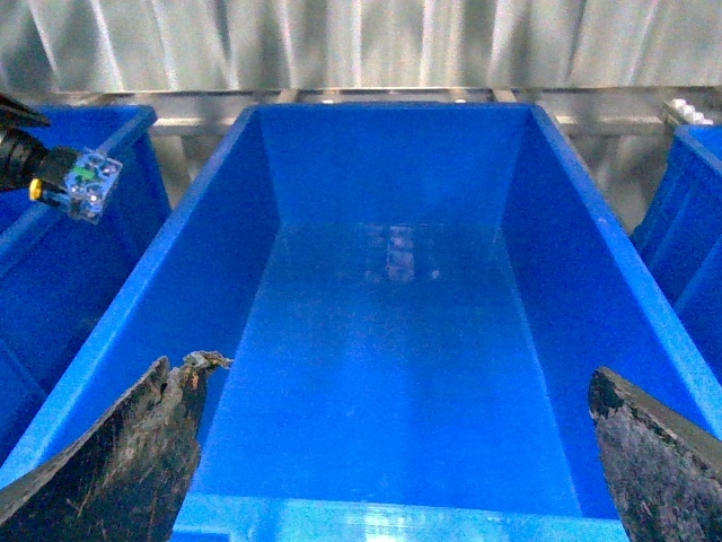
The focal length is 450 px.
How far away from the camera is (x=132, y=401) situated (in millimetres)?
78

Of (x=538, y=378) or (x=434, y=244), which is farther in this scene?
(x=434, y=244)

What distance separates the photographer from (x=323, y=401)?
43.6 centimetres

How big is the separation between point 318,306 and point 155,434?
45.8 centimetres

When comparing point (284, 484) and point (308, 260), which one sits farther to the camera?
point (308, 260)

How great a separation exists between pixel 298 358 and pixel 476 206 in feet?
1.101

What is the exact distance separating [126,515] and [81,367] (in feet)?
0.715

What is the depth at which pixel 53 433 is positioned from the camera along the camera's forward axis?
223mm

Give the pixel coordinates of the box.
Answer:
[384,169]

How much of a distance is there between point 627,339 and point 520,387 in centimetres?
16.5

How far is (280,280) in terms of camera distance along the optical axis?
0.575 meters

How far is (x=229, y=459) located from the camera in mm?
391

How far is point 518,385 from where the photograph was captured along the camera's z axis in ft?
1.464

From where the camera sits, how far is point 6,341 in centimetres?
35.5

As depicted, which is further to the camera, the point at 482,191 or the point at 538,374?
the point at 482,191

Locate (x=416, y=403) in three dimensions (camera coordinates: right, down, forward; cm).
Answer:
(5.3, 12.2, 43.3)

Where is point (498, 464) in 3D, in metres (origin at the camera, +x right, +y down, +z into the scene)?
(0.117, 0.161, 0.384)

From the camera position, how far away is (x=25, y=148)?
0.309 m
